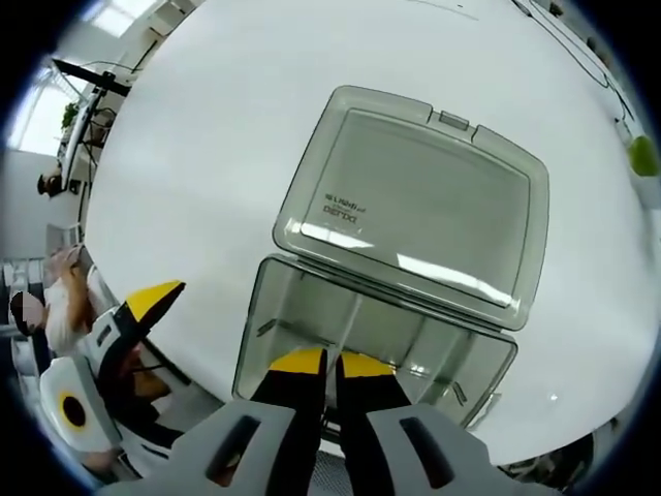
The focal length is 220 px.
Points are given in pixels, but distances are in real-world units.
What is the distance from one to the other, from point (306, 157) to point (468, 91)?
0.527 feet

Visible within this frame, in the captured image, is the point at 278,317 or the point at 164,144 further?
the point at 164,144

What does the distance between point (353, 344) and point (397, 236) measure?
0.281 feet

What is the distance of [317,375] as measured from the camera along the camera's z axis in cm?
8.0

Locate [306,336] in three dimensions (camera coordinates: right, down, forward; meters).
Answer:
(-0.019, 0.064, 0.157)

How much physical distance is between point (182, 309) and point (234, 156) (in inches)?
6.49

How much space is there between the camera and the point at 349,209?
121 mm

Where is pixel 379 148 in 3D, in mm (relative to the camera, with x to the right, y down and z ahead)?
(29, -63, 119)

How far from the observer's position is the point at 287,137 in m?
0.16

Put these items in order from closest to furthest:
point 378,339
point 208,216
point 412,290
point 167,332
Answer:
1. point 412,290
2. point 378,339
3. point 208,216
4. point 167,332

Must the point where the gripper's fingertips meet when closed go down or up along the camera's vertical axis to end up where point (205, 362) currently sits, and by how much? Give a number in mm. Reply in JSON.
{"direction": "down", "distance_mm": 56}

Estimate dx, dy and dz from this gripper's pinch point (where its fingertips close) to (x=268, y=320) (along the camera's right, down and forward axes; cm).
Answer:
(-4.8, -1.4, 1.8)

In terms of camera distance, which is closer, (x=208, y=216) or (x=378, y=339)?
(x=378, y=339)

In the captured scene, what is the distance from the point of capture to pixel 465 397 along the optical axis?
10.6cm

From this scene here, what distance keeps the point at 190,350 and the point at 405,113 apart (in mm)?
294

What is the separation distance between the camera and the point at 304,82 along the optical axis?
155 millimetres

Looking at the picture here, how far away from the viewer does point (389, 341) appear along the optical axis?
0.473 feet

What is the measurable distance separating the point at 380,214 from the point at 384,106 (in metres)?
0.07

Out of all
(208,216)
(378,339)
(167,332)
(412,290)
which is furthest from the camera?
(167,332)

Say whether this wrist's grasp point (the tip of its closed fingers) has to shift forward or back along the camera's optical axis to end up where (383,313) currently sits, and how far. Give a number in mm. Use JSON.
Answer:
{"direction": "forward", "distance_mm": 19}

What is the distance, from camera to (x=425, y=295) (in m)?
0.10

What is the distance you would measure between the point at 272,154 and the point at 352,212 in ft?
0.30

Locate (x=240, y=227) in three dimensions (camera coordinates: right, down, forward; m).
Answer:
(-0.075, -0.020, 0.169)

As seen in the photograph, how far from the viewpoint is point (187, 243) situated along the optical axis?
0.601ft

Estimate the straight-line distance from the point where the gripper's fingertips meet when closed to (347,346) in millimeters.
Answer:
28

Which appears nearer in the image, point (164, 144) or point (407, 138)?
point (407, 138)

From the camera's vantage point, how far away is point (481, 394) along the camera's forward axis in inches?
3.61
